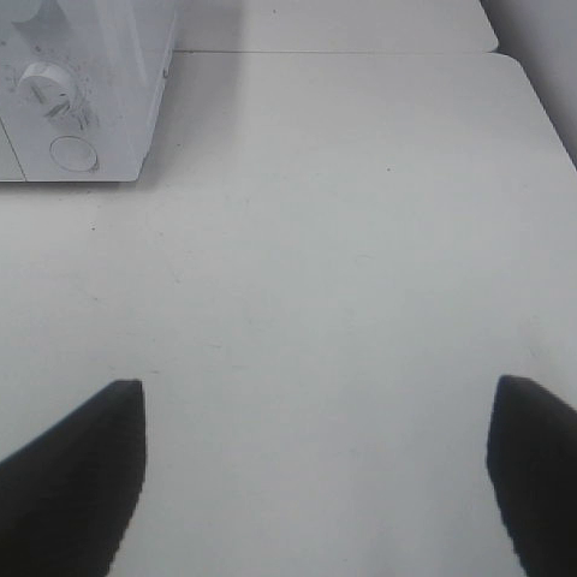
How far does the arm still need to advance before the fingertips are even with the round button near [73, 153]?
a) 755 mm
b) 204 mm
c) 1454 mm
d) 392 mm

d

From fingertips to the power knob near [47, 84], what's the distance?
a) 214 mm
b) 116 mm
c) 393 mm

c

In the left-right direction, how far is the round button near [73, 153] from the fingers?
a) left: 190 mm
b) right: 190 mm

a

